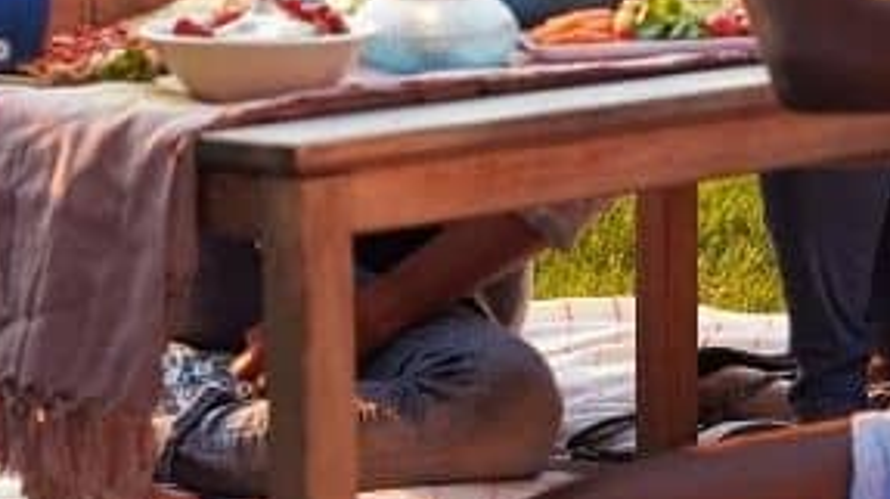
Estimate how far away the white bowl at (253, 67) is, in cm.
269.3
